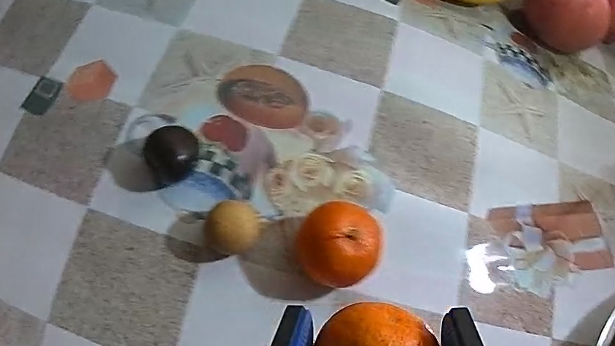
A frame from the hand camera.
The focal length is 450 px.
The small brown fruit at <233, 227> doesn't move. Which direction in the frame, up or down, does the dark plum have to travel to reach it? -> down
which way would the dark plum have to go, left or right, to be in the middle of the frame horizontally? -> right
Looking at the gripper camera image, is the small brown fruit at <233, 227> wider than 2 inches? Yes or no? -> no
